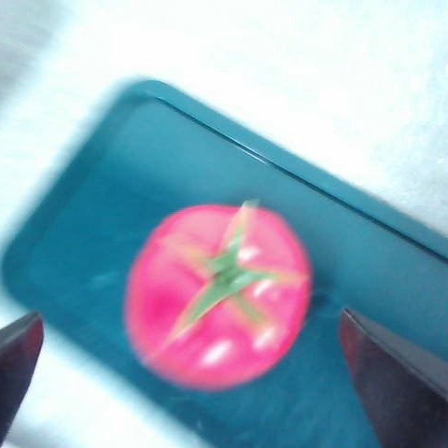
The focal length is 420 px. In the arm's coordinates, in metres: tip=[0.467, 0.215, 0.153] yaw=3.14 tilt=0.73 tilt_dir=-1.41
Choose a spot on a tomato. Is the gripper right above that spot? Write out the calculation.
Tomato: pixel (217, 296)
Where the gripper would land: (209, 337)
Gap right in the image ≈ 0.004 m
Gap up in the image ≈ 0.015 m
Image right, in the arm's axes = (cos(yaw), sin(yaw)) = (cos(3.14), sin(3.14)) = (-1.000, 0.002)
Image up, in the arm's axes = (-sin(yaw), cos(yaw)) = (-0.002, -1.000)
Move = gap right · image right + gap up · image up = 0.004 · (-1.000, 0.002) + 0.015 · (-0.002, -1.000) = (-0.004, -0.015) m
Target = tip + move = (0.467, 0.215) + (-0.004, -0.015) = (0.463, 0.200) m
Length of the move = √((-0.004)² + (-0.015)²) = 0.016 m
Lined up (within 0.02 m)? 0.016 < 0.02, so yes
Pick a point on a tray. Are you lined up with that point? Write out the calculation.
Tray: pixel (72, 233)
Where the gripper would land: (209, 337)
Gap right in the image ≈ -0.087 m
Gap up in the image ≈ 0.065 m
Image right, in the arm's axes = (cos(yaw), sin(yaw)) = (cos(3.14), sin(3.14)) = (-1.000, 0.002)
Image up, in the arm's axes = (-sin(yaw), cos(yaw)) = (-0.002, -1.000)
Move = gap right · image right + gap up · image up = -0.087 · (-1.000, 0.002) + 0.065 · (-0.002, -1.000) = (0.087, -0.065) m
Target = tip + move = (0.467, 0.215) + (0.087, -0.065) = (0.554, 0.150) m
Length of the move = √(0.087² + (-0.065)²) = 0.109 m
Lined up (within 0.02 m)? 0.109 ≥ 0.02, so no
